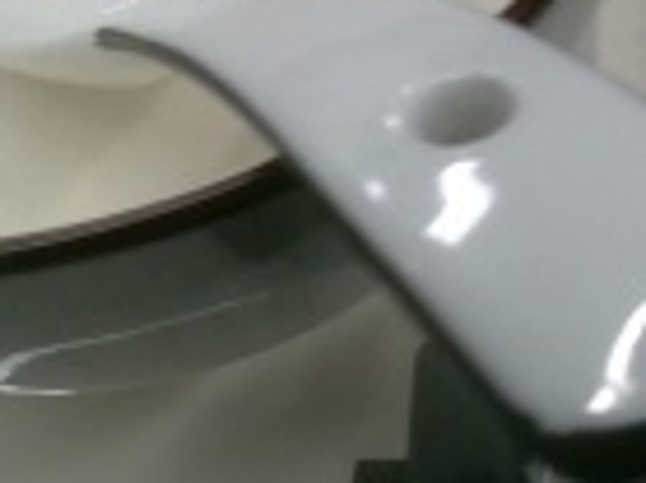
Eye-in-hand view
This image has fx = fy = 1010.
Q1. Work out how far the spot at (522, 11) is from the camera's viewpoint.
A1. 7.4 cm

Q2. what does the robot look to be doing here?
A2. possibly handling a utensil at a dish

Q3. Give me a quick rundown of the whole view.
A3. Blurry close-up of a glossy white utensil handle with a round hole, running diagonally across the right side. Behind it is a dish with a dark brown rim, a cream interior and a greyish outer side, sitting on a pale surface. Some dark shapes show at the bottom right, but it's not clear what they are.

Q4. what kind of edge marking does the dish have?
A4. a dark brown rim line

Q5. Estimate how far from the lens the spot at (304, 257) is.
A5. 7.5 cm

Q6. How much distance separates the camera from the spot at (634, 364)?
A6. 3.9 cm

